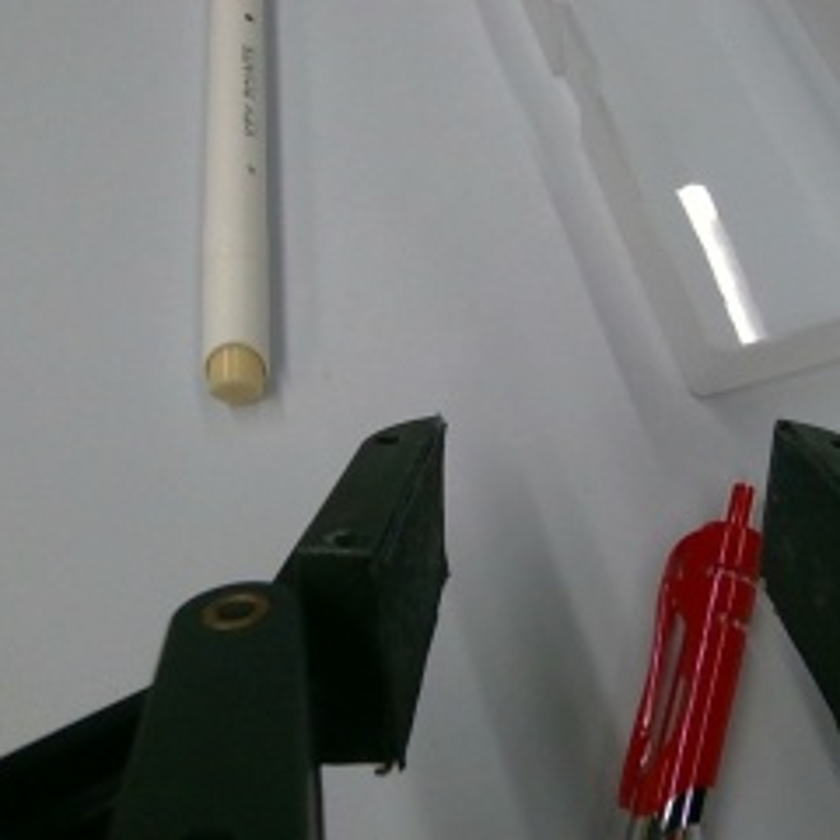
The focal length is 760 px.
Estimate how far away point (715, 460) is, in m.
0.150
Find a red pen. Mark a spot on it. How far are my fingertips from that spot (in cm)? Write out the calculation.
Where the fingertips would meet: at (591, 464), depth ≈ 11.2 cm
Red pen: at (698, 645), depth ≈ 12.8 cm
Ahead = object depth − fingertip depth = 12.8 − 11.2 = 1.6 cm
Right of the fingertips ≈ 1.9 cm
Down from the fingertips ≈ 3.1 cm
Total distance = √(ahead² + right² + down²) = √(1.6² + 1.9² + 3.1²) = 4.0 cm
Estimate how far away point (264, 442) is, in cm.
15.2
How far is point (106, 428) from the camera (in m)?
0.153
